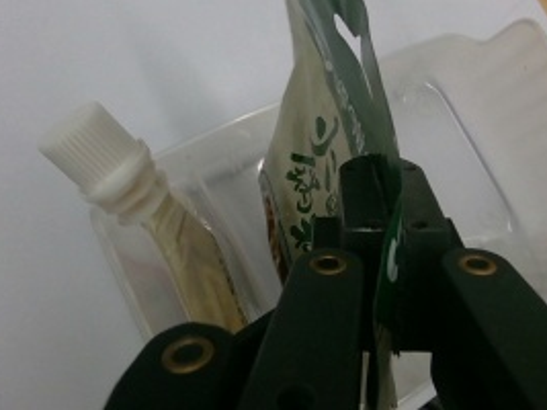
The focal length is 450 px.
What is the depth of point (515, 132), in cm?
28.2
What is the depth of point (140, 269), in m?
0.244
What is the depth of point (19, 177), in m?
0.242
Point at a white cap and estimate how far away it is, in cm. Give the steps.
Position in the image: (91, 148)
Edges: (64, 121), (153, 209)
Span in the image = √((153 - 64)² + (209 - 121)²) = 125 px
Actual span ≈ 2.8 cm
Depth = focal length · actual span / span in the image = 450 · 2.8 / 125 = 10.1 cm
